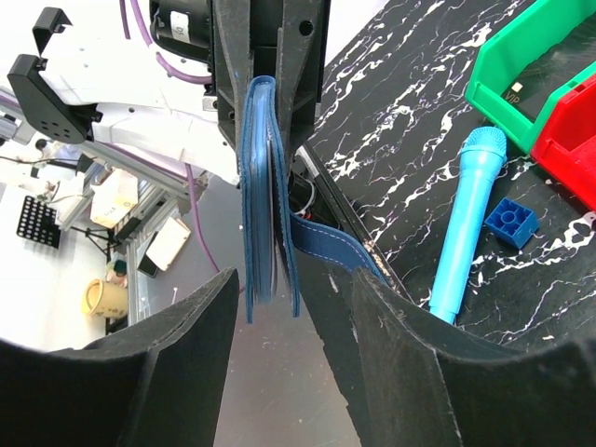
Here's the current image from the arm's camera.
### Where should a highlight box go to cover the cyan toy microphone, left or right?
right

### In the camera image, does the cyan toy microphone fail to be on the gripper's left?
yes

